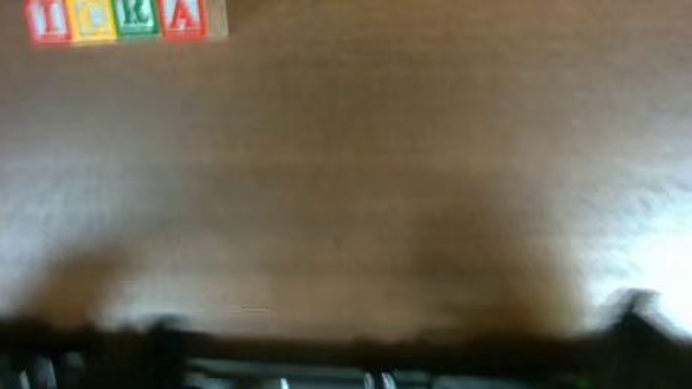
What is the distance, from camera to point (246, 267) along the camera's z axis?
0.38m

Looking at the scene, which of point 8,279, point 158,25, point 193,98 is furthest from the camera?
point 8,279

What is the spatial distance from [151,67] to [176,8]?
6.2cm

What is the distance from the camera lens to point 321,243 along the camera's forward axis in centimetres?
35.7

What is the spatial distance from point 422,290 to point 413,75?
151 mm

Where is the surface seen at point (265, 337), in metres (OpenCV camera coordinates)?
(-0.062, 0.110, 0.393)

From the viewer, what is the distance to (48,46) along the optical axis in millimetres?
349

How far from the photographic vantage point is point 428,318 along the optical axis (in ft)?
1.18

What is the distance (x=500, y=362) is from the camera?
0.36 metres

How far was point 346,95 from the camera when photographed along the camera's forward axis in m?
0.32

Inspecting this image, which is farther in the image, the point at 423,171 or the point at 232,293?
the point at 232,293

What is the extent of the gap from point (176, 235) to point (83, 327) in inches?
5.04

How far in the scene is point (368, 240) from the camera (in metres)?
0.35

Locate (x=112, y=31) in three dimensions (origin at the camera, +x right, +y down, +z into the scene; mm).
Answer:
(-144, -101, 306)

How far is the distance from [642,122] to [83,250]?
16.14 inches

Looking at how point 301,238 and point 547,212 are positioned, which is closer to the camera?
point 547,212

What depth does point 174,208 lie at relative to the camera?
0.37 metres

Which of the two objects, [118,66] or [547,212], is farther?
[118,66]

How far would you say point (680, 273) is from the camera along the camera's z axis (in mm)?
313

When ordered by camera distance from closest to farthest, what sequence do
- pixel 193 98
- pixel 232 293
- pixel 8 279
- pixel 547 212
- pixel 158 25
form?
pixel 158 25
pixel 547 212
pixel 193 98
pixel 232 293
pixel 8 279

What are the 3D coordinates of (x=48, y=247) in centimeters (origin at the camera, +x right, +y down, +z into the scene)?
(-23.5, 4.2, 40.6)

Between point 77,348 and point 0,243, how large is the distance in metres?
0.11

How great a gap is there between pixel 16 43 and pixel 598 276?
43.3 centimetres
